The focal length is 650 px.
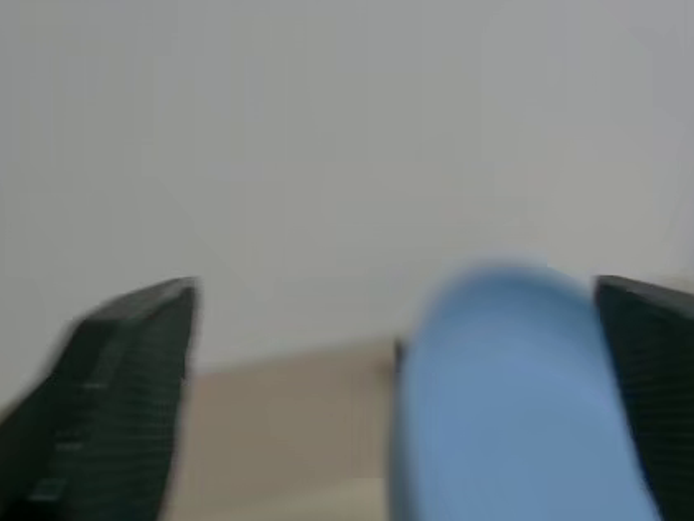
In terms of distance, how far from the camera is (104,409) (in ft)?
0.21

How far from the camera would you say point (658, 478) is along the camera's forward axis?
84 millimetres

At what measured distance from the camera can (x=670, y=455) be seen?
0.08 metres

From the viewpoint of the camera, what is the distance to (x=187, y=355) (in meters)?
0.10

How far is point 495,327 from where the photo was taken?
0.22m

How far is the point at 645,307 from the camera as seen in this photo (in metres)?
0.09

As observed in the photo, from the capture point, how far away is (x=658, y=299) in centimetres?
8.7
